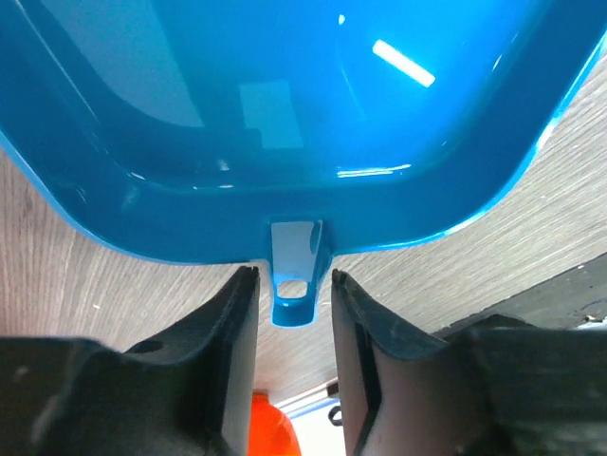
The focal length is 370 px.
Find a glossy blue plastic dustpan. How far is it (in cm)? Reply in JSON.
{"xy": [294, 135], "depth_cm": 10.5}
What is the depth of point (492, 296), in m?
0.226
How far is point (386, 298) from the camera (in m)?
0.210
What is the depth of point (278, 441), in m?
0.344
